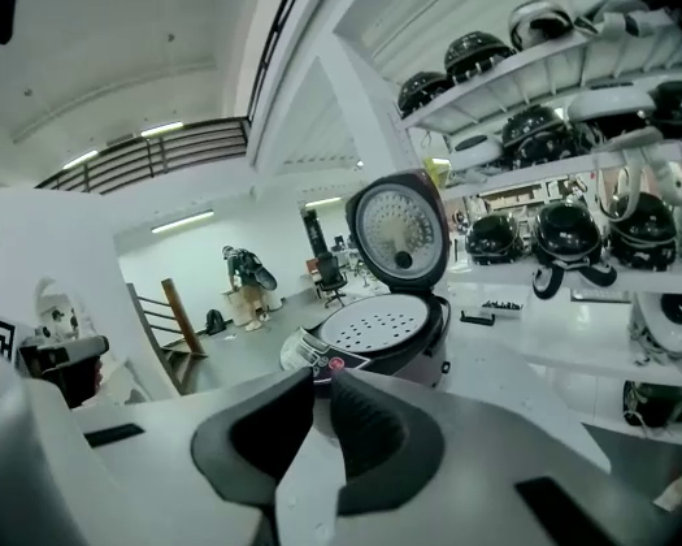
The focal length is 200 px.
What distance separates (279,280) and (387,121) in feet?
13.238

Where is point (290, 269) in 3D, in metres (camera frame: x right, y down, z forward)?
(-1.204, -0.077, 4.582)

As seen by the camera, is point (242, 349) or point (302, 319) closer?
point (242, 349)

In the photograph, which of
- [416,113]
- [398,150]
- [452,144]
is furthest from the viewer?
[452,144]

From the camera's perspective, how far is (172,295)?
2.242 m

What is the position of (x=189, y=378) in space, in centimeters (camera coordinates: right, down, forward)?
(-201.7, 144.2, 200.8)

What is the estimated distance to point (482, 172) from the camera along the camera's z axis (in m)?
0.725

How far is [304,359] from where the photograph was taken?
1.031ft

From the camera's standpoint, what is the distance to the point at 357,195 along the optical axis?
48.3 centimetres

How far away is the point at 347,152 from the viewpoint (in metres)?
3.621

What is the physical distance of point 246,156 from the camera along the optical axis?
2.796 meters

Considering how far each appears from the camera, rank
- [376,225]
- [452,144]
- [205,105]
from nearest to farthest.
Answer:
[376,225]
[452,144]
[205,105]

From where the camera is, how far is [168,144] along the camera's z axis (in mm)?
2156

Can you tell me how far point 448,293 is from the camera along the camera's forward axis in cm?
115.8

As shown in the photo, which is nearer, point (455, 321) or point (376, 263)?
point (376, 263)

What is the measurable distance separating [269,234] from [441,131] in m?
3.928

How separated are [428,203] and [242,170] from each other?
3.478 m

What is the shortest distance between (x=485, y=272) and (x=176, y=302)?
3.433 m

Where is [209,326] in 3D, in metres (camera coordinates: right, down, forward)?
(-2.737, 1.144, 3.533)

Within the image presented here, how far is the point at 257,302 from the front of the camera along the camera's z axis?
3.543m

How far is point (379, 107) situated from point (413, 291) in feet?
3.456

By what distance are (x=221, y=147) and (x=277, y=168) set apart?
1082 mm

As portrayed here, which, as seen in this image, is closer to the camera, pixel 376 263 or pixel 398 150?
pixel 376 263
